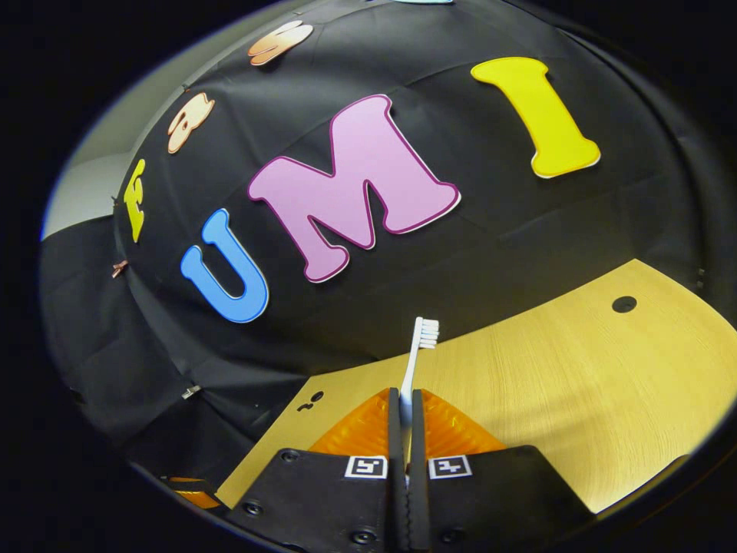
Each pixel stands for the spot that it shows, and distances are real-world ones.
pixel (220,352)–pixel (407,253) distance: 85.6 cm
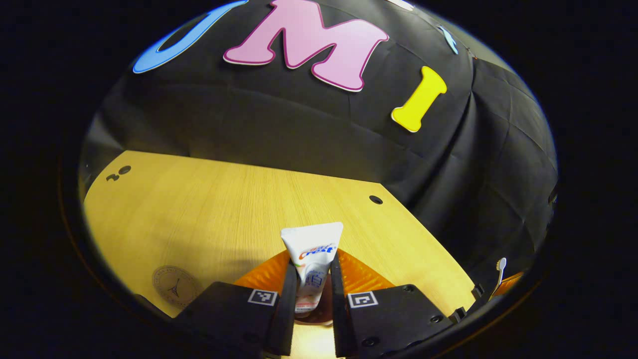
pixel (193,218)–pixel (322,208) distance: 30.3 cm
